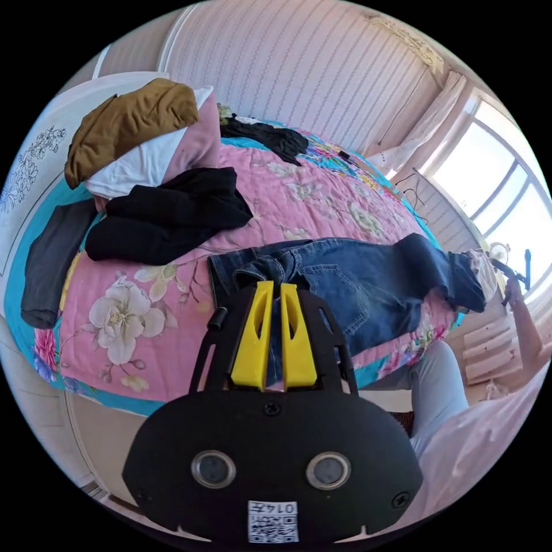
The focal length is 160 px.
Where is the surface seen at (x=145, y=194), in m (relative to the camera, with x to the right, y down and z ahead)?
(-0.219, -0.145, 0.190)

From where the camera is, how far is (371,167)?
1188 millimetres

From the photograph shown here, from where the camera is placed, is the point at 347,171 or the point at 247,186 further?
the point at 347,171

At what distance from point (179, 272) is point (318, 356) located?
217mm

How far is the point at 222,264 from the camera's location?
8.83 inches

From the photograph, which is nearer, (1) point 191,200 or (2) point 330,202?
(1) point 191,200

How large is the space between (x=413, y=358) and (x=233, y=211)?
2.042ft

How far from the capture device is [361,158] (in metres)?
1.238

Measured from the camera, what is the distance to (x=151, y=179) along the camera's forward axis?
0.221 metres

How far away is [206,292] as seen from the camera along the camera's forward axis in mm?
211

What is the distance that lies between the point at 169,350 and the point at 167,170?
0.338 meters

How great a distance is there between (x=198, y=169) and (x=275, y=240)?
22.1 centimetres

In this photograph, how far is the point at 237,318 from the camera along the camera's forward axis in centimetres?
8.7

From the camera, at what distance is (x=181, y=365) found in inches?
6.36

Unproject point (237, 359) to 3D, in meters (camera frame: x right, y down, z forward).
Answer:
(-0.018, 0.035, 0.067)

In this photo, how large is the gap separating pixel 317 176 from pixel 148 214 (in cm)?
56.0

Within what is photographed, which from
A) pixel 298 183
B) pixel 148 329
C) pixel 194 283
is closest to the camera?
pixel 148 329

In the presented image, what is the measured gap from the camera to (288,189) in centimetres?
41.6

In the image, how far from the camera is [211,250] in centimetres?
24.0

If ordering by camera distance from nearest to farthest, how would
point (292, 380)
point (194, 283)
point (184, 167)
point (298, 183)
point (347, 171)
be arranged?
point (292, 380) → point (194, 283) → point (184, 167) → point (298, 183) → point (347, 171)

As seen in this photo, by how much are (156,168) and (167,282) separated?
241mm

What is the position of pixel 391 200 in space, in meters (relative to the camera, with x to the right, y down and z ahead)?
(0.696, -0.503, 0.783)

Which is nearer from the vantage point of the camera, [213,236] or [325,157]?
[213,236]
